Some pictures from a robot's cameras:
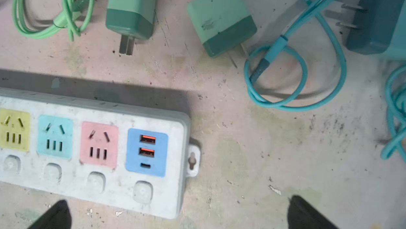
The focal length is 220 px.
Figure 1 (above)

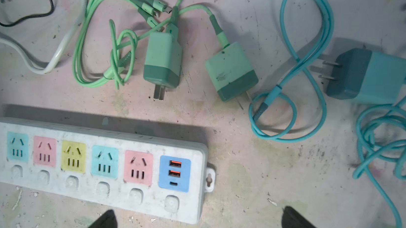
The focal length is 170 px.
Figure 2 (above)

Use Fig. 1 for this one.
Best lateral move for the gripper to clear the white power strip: right.
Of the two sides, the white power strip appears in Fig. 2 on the left.
